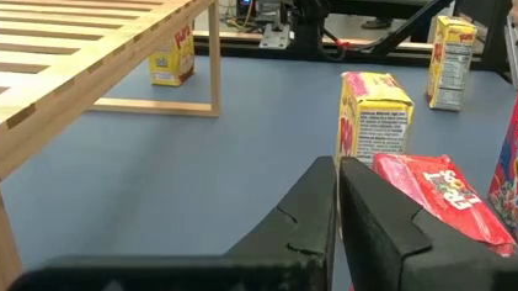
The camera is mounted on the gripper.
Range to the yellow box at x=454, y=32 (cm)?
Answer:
It's about 53.1 centimetres away.
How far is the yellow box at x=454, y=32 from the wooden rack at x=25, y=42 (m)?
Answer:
~0.481 metres
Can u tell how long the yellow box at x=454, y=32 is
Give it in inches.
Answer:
around 5.0 inches
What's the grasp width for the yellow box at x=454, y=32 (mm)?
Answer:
About 55 millimetres across.
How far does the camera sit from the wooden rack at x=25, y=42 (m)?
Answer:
It's 0.207 metres away.
